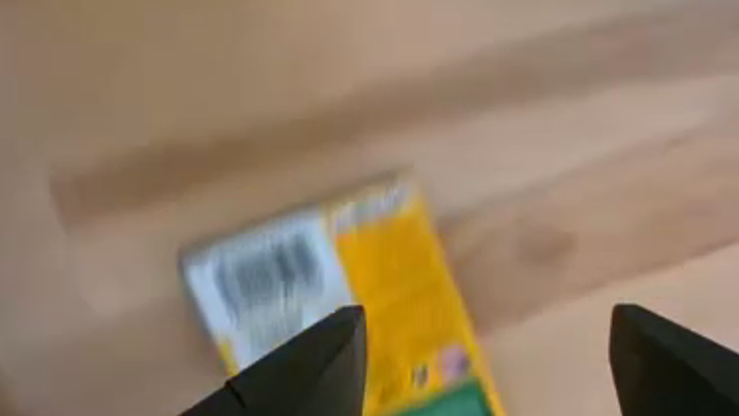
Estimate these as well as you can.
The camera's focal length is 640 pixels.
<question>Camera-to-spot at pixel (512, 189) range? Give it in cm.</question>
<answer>20.5 centimeters</answer>
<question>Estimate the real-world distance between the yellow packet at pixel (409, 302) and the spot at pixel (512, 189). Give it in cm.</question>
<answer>5.0 centimeters</answer>
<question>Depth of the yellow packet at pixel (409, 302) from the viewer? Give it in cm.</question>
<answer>19.3 centimeters</answer>
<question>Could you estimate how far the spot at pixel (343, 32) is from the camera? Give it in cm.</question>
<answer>20.0 centimeters</answer>
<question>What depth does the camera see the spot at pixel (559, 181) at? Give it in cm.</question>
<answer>20.6 centimeters</answer>
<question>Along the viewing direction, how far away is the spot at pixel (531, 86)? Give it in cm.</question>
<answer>20.4 centimeters</answer>
